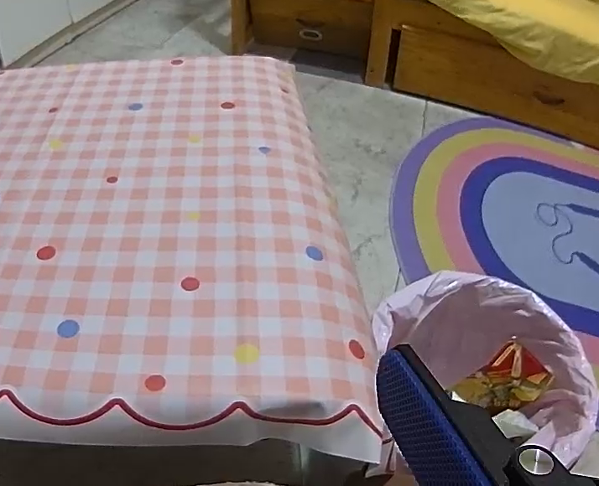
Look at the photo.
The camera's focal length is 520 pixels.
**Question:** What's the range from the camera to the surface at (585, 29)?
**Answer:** Close to 1178 mm.

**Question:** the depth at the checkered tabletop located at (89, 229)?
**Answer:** Somewhere near 376 mm.

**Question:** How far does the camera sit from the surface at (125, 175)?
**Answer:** Roughly 429 mm from the viewpoint.

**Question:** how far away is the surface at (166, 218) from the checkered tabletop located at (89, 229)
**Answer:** roughly 61 mm

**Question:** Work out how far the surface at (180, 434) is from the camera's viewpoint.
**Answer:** Somewhere near 286 mm.

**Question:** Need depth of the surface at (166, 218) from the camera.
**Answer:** 393 mm or so.

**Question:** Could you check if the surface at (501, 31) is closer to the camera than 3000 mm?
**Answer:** yes

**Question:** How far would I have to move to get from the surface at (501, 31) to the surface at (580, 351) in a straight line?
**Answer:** About 991 mm.

